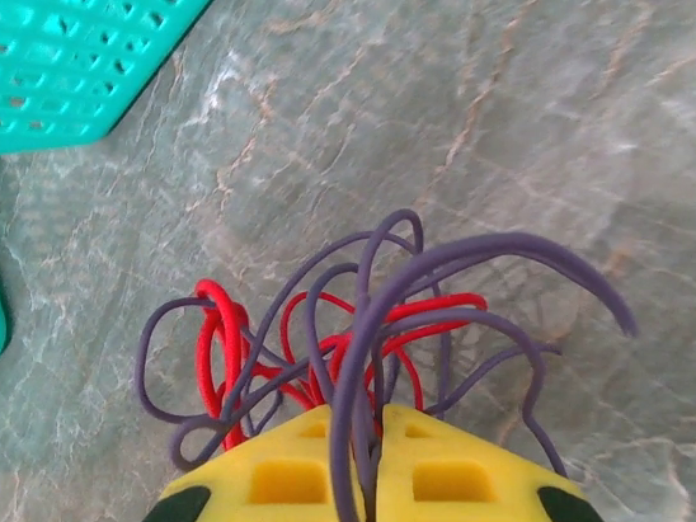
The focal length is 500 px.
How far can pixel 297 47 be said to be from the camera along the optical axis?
0.156m

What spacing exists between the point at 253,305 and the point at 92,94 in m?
0.093

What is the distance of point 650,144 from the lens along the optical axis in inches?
4.16

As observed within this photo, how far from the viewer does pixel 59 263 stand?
22.7cm

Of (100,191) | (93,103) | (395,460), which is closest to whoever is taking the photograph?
(395,460)

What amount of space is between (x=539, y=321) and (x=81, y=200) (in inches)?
7.60

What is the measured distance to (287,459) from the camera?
7.2cm

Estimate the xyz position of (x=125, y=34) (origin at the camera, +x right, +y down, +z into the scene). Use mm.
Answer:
(-71, -72, 159)

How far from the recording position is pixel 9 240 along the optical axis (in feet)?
0.817

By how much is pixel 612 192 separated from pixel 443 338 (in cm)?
5.5

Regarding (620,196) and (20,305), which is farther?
(20,305)

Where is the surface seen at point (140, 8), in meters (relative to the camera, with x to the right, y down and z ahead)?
(-0.064, -0.078, 0.153)

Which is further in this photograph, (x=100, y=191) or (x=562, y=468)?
(x=100, y=191)

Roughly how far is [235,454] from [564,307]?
82 millimetres

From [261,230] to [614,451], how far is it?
11.7 centimetres

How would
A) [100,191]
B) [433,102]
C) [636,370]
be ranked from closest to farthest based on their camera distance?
[636,370], [433,102], [100,191]

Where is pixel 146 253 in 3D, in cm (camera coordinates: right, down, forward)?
(-7.8, -0.3, 19.5)

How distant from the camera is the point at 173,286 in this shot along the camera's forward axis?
7.38 inches

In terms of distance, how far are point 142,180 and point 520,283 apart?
0.486ft

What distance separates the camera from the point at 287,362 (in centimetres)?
15.3

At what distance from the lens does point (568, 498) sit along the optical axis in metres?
0.061

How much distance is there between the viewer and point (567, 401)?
0.381 feet
